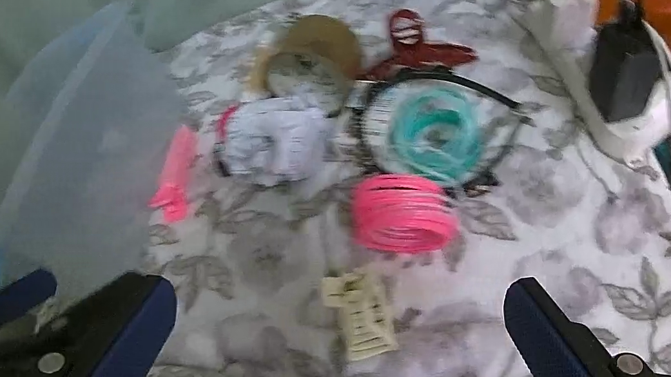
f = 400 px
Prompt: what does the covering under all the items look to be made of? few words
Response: printed fabric

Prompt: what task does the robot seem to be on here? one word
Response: Tidying

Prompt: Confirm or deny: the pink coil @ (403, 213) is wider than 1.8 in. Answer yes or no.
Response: Yes

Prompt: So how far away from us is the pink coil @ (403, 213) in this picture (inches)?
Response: About 9.2 in

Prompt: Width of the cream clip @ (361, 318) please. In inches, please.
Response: About 1.4 in

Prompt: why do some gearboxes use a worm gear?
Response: It gives a large speed reduction in a compact space and often resists being back-driven.

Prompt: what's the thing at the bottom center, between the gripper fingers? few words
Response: a cream hair clip

